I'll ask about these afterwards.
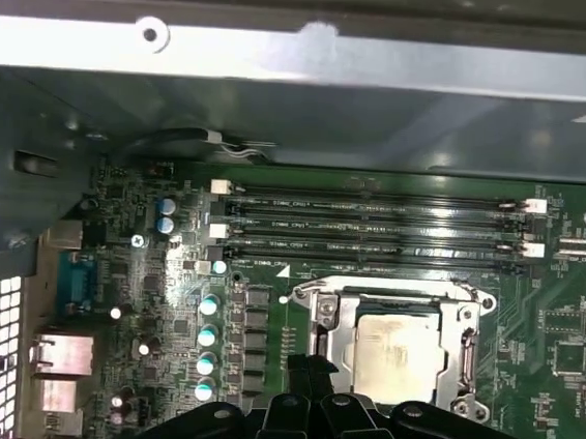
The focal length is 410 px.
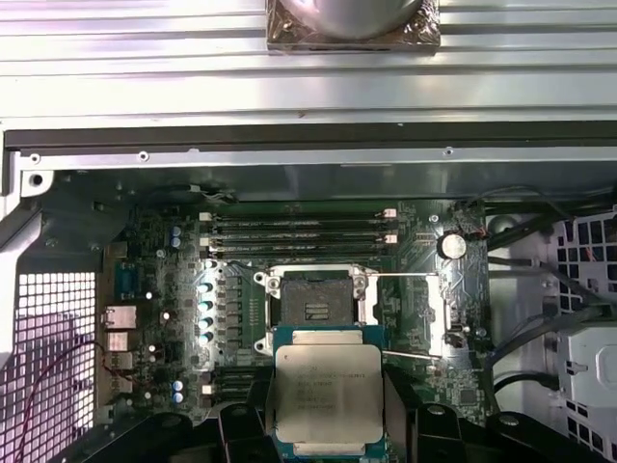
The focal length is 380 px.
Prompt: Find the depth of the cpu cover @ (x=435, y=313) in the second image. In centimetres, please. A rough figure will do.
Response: 31 cm

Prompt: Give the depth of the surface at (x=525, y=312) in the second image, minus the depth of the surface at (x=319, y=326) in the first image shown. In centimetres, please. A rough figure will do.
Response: 12 cm

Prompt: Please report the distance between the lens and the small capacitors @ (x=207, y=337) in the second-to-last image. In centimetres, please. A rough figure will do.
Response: 19 cm

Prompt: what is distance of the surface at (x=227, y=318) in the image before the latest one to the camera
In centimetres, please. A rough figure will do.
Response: 20 cm

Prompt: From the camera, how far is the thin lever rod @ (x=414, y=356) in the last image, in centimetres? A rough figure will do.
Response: 31 cm

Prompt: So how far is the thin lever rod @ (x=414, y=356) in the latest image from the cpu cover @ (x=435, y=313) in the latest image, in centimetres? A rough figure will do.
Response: 4 cm

